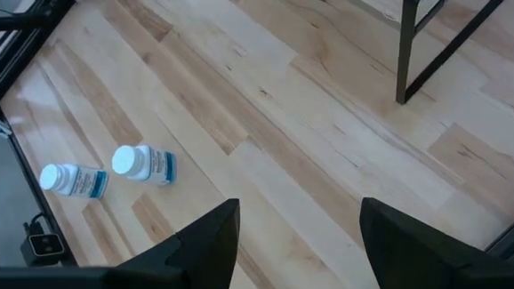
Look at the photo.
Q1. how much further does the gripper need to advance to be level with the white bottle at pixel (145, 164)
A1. 10.5 in.

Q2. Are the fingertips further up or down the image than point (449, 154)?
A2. Down.

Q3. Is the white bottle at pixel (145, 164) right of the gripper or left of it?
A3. Left.

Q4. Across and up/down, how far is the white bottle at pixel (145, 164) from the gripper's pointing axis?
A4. 7.4 in left; 3.2 in down.

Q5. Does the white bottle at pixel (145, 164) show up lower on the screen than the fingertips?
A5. No.

